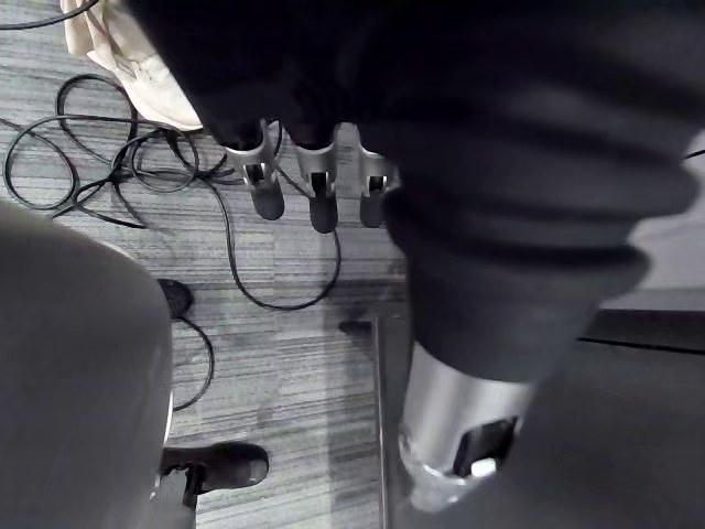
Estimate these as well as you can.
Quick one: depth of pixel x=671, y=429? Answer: Around 12.7 cm.
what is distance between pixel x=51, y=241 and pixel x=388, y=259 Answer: Around 56.2 cm.
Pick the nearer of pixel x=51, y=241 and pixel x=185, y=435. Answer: Pixel x=51, y=241.
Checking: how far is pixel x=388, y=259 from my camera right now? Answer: Around 66.5 cm.
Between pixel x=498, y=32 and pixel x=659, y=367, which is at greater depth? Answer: Pixel x=659, y=367.
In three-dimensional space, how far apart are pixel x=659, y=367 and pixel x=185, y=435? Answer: Around 62.7 cm.
